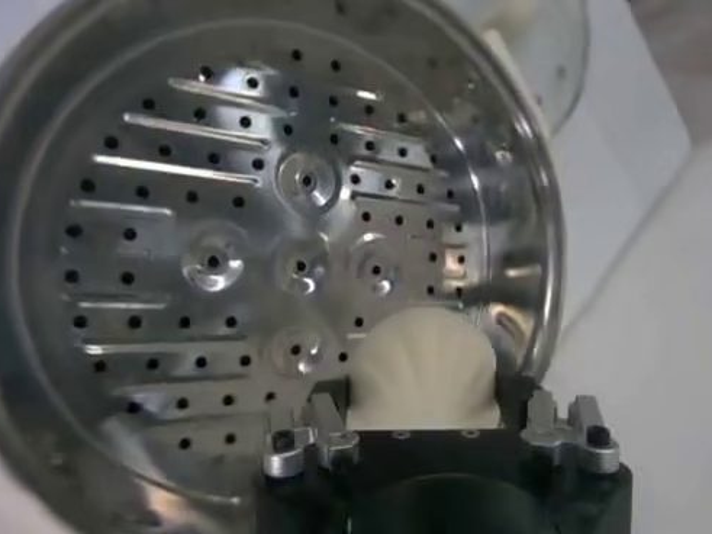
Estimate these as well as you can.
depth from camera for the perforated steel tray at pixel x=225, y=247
~28.5 centimetres
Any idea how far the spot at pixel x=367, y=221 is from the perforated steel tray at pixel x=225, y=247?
~9.1 centimetres
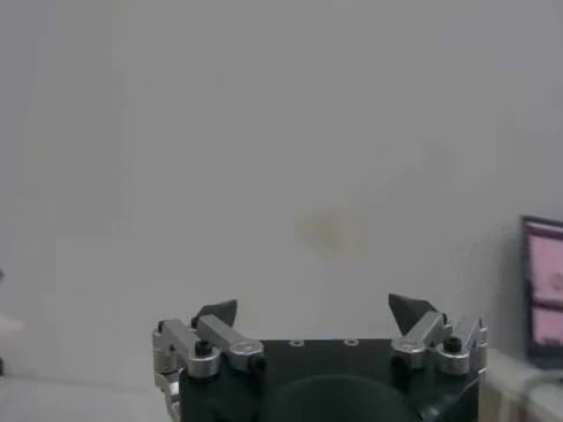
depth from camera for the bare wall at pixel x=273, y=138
~70.3 centimetres
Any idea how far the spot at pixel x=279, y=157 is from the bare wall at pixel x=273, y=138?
~3.8 centimetres
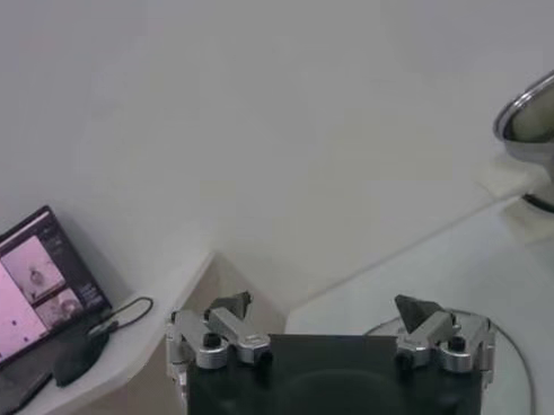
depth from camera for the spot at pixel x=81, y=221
~80.7 centimetres
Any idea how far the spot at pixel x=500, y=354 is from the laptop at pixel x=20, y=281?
~90.8 centimetres
